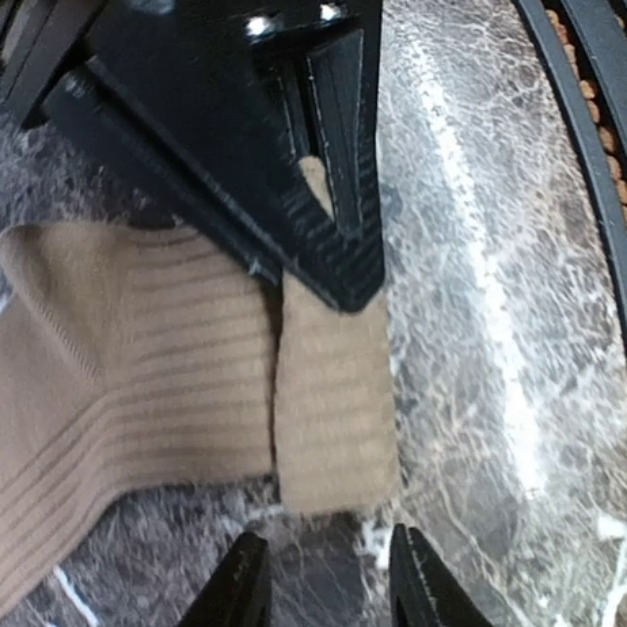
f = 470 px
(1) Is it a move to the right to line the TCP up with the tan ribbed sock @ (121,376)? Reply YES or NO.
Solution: NO.
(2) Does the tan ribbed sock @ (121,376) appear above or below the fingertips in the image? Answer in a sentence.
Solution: The tan ribbed sock @ (121,376) appears above the fingertips in the image.
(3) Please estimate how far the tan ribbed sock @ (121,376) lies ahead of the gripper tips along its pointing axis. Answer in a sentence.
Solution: The approach-axis offset between the TCP and the tan ribbed sock @ (121,376) is 4.5 centimetres.
